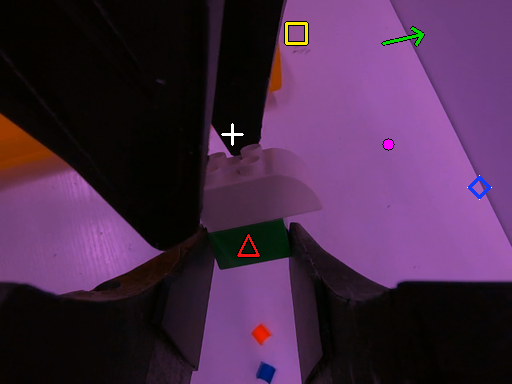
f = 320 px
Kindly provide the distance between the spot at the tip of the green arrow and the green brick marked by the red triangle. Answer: ~0.465 m
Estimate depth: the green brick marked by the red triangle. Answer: It's roughly 0.131 m from the lens.
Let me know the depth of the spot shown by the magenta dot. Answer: It's 0.423 m away.
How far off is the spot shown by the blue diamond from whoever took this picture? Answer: Depth: 0.430 m.
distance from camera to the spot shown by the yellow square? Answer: I'd say 0.440 m.
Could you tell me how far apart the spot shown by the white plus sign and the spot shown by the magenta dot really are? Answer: Straight line: 0.337 m.
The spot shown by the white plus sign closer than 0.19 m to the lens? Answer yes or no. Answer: yes
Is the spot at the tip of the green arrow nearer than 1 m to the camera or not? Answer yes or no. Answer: yes
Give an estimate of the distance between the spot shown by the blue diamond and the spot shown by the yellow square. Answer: Around 0.333 m.
